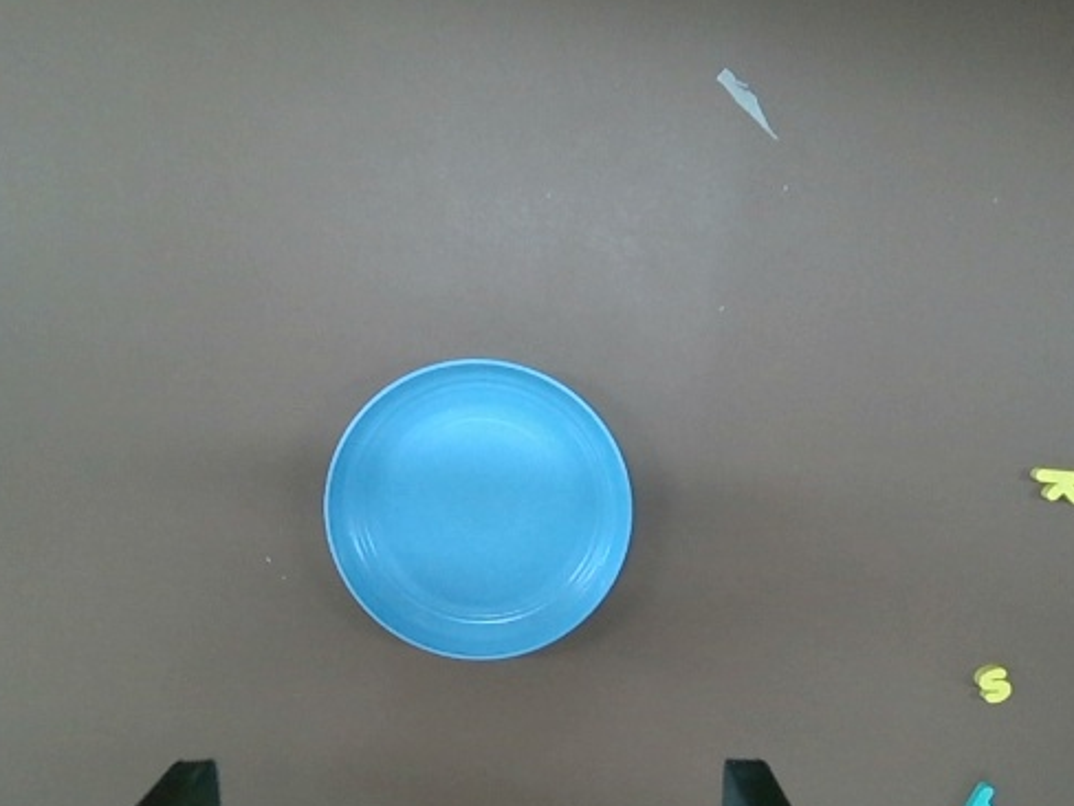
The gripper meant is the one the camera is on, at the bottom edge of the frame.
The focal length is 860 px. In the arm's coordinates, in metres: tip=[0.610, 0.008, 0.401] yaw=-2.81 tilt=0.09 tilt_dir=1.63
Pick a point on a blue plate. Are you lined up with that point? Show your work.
Blue plate: at (480, 507)
Where the gripper would land: (527, 442)
Gap right in the picture ≈ -0.032 m
Gap up in the picture ≈ -0.043 m
Picture right, in the arm's axes = (cos(yaw), sin(yaw)) = (cos(-2.81), sin(-2.81)) = (-0.946, -0.326)
Picture up, in the arm's axes = (-sin(yaw), cos(yaw)) = (0.326, -0.946)
Move = gap right × picture right + gap up × picture up = -0.032 × (-0.946, -0.326) + (-0.043) × (0.326, -0.946) = (0.016, 0.051) m
Target = tip + move = (0.610, 0.008) + (0.016, 0.051) = (0.626, 0.059) m
Length of the move = √(0.016² + 0.051²) = 0.053 m
Lined up (within 0.02 m)? 0.053 ≥ 0.02, so no
